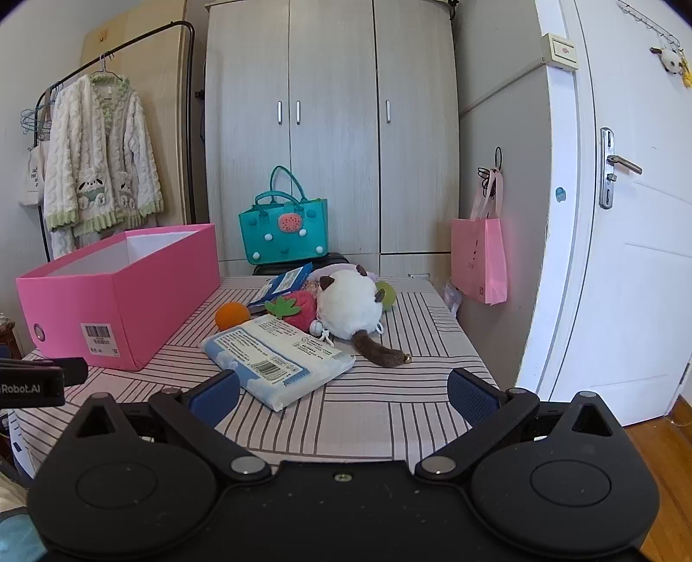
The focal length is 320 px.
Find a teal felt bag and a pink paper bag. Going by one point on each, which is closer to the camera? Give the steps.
Teal felt bag: at (289, 231), depth ≈ 108.1 cm
Pink paper bag: at (479, 268), depth ≈ 94.4 cm
Depths: 94.4 < 108.1
Answer: pink paper bag
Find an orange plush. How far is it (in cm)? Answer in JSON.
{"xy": [232, 314], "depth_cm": 36.2}
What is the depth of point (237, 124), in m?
1.100
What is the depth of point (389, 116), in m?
1.131
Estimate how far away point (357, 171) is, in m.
1.209
